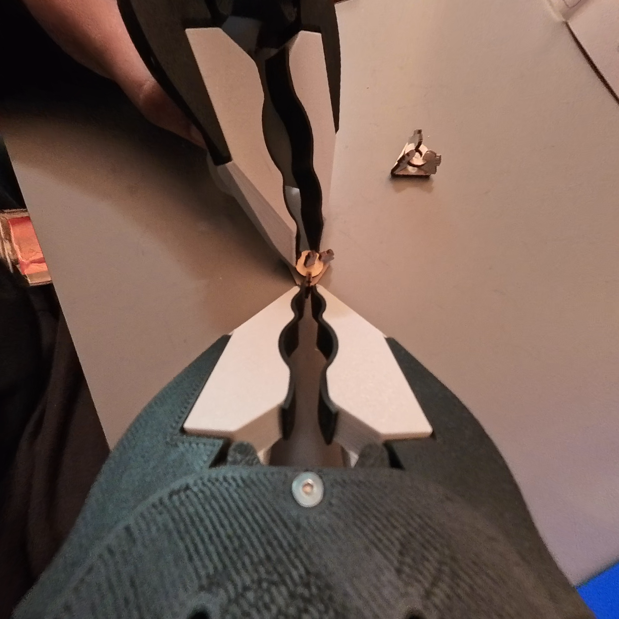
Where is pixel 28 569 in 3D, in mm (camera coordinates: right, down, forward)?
(-209, 194, 194)

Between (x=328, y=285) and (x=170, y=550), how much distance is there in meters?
0.145

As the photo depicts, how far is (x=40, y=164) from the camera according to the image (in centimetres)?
17.0

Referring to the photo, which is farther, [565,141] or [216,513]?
[565,141]

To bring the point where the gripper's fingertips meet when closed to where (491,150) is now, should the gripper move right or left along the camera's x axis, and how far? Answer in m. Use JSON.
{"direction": "right", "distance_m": 0.139}

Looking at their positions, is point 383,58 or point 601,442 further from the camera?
point 383,58

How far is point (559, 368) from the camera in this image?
17.3 cm

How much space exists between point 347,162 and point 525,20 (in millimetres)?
212

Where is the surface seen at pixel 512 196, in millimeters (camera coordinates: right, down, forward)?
(151, -83, 192)

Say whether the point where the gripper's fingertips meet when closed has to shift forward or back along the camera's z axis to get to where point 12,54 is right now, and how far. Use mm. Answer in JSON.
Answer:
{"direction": "forward", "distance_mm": 21}

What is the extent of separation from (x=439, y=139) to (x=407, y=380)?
0.668 ft

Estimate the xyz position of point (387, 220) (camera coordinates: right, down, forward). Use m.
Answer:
(0.055, -0.062, 0.183)

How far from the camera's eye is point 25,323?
0.705 ft

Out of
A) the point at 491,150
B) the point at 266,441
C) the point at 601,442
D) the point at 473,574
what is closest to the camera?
the point at 473,574

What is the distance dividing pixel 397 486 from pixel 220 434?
1.62 inches

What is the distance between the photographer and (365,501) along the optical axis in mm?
48

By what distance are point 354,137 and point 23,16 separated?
213mm

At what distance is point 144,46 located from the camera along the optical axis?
87mm

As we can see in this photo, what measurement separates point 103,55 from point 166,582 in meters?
0.184

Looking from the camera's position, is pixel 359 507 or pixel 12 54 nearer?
pixel 359 507

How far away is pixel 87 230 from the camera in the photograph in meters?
0.166

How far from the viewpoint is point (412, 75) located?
204 millimetres

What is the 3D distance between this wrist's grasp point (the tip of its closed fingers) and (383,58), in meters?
0.199

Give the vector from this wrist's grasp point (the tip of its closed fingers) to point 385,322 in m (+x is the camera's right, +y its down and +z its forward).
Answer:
(0.050, 0.023, 0.018)

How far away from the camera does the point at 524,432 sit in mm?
165

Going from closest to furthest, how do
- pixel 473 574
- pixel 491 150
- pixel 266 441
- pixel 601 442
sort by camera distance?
pixel 473 574 → pixel 266 441 → pixel 601 442 → pixel 491 150

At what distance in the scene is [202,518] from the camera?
0.046 meters
